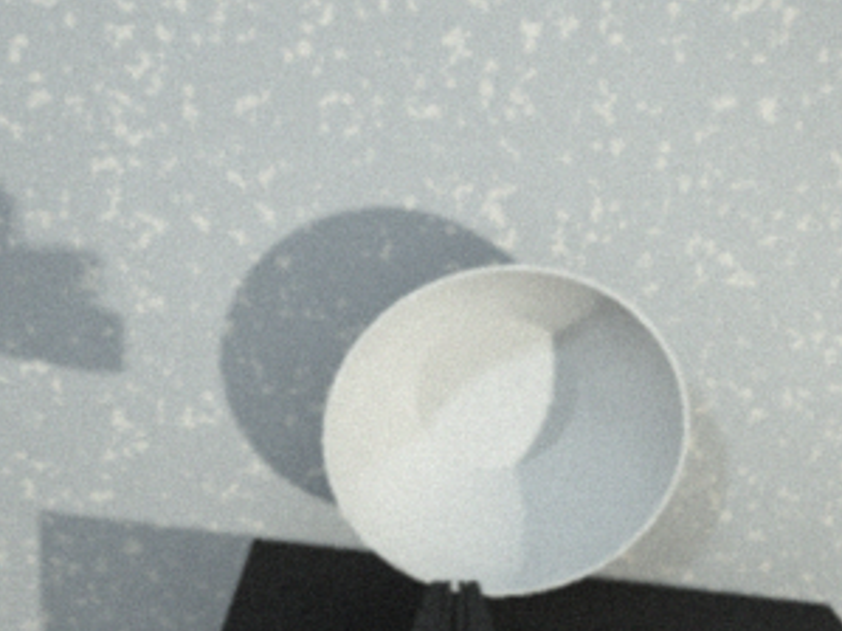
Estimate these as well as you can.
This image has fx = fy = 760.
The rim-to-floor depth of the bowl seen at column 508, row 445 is 0.032 metres.
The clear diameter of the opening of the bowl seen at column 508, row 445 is 0.092 metres.
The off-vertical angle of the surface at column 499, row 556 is 30 deg.
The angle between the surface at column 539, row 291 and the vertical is 34 deg.
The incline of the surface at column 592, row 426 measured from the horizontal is 49 deg.
